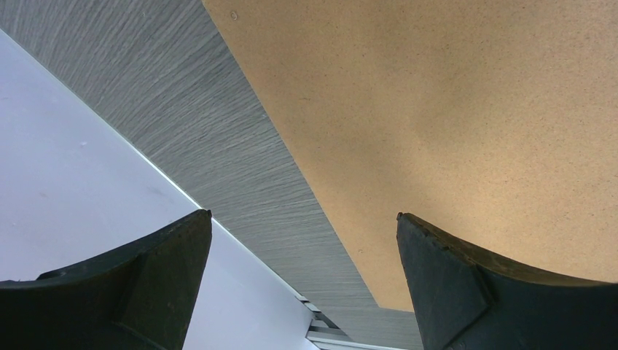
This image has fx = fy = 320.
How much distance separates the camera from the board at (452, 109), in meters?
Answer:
The camera is separated from the board at (452, 109) by 0.150 m.
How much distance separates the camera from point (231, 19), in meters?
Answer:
The camera is separated from point (231, 19) by 0.156 m.
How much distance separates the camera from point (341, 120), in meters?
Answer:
The camera is separated from point (341, 120) by 0.177 m.
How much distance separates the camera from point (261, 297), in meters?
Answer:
The camera is separated from point (261, 297) by 0.447 m.
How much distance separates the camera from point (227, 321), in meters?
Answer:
The camera is separated from point (227, 321) by 0.400 m.
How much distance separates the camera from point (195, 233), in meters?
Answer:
The camera is separated from point (195, 233) by 0.127 m.
